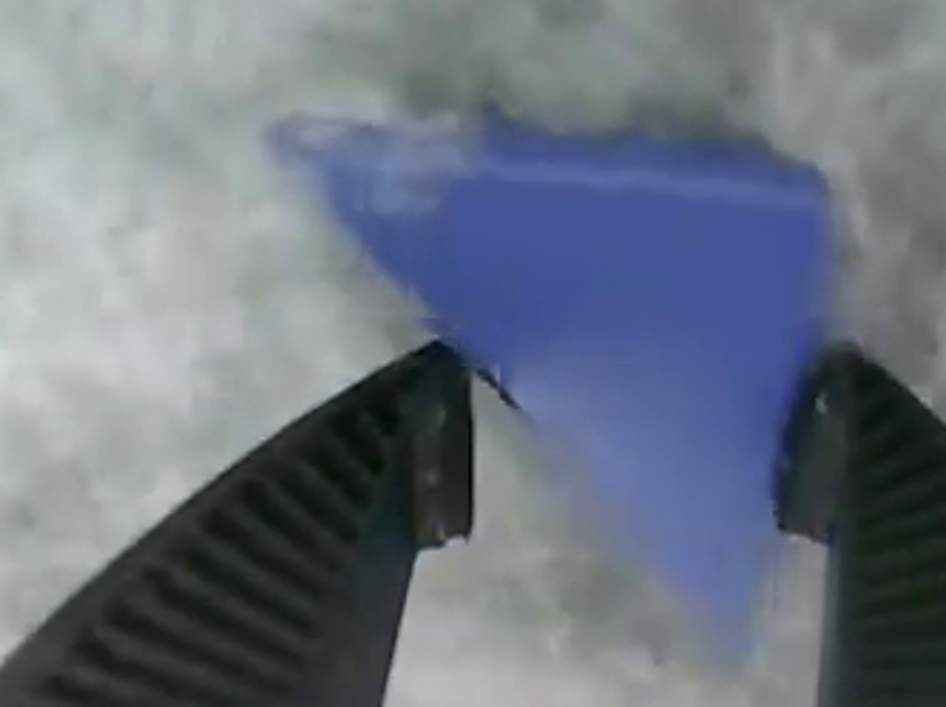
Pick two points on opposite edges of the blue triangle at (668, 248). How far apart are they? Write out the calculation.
True size ≈ 3.5 cm
Opposite edges: (502, 394), (776, 155)
Size in pixels = √((776 - 502)² + (394 - 155)²) = 364 px
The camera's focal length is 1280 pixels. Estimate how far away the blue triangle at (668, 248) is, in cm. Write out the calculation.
Distance from the camera = focal length × true size / size in pixels = 1280 × 3.5 / 364 = 12.3 cm
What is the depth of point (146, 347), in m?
0.127
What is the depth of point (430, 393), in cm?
11.6
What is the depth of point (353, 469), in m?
0.106
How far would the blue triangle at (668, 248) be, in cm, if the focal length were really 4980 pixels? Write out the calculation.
Distance from the camera = focal length × true size / size in pixels = 4980 × 3.5 / 364 = 47.9 cm
